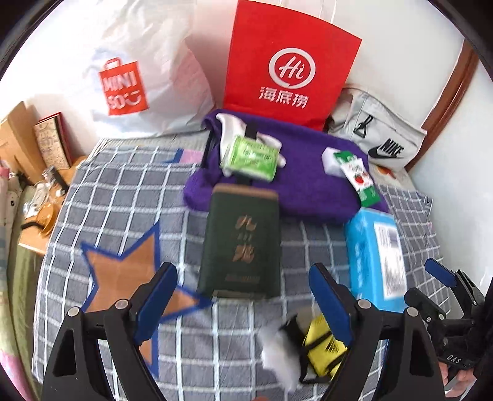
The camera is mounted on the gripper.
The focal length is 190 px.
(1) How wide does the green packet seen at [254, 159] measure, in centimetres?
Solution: 8cm
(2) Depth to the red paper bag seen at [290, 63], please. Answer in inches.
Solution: 10in
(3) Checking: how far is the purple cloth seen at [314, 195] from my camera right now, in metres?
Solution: 0.31m
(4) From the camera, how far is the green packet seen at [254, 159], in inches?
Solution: 10in
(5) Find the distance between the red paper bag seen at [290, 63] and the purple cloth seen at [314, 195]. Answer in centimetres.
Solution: 24cm
